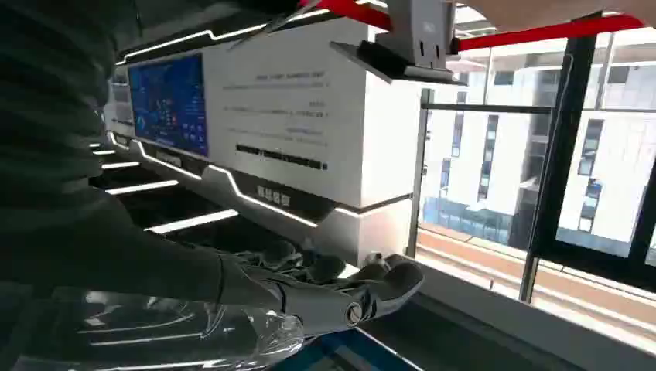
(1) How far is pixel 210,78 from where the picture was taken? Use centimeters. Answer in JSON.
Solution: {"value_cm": 504.2}
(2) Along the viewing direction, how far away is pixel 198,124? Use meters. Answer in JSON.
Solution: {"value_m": 5.558}
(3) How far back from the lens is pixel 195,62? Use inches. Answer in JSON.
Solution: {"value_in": 209.7}
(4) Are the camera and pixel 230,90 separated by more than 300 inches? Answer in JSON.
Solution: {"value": false}
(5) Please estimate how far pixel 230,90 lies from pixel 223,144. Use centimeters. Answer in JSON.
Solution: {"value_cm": 86.4}
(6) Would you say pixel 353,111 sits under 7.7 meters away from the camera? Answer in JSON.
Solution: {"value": true}
